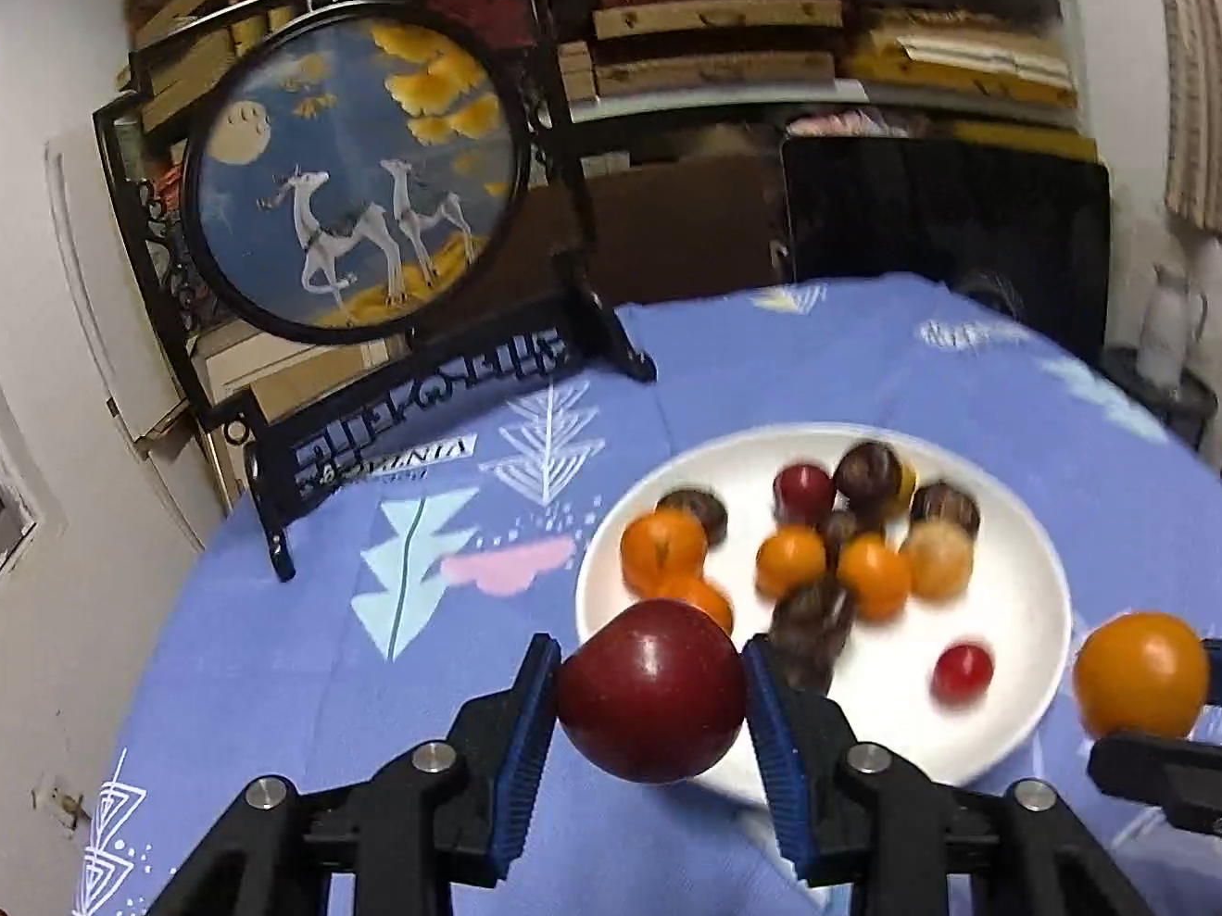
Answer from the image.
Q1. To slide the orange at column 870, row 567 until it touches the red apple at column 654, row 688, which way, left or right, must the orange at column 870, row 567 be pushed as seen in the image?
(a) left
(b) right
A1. (a) left

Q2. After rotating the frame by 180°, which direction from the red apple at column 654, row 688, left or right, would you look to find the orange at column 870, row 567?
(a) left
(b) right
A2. (a) left

